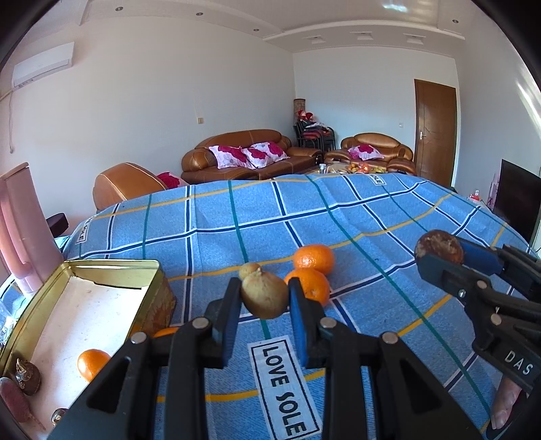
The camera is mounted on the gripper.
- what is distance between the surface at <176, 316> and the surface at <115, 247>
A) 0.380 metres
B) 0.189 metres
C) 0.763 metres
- B) 0.189 metres
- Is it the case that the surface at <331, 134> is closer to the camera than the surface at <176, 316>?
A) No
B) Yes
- A) No
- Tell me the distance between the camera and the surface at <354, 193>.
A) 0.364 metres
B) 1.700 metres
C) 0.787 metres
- A) 0.364 metres
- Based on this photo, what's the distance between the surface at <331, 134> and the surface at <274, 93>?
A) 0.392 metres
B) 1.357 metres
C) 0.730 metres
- B) 1.357 metres
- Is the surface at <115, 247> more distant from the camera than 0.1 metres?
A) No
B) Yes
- B) Yes
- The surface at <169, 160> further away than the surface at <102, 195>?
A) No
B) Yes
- B) Yes
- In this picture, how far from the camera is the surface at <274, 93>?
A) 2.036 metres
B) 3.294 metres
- B) 3.294 metres
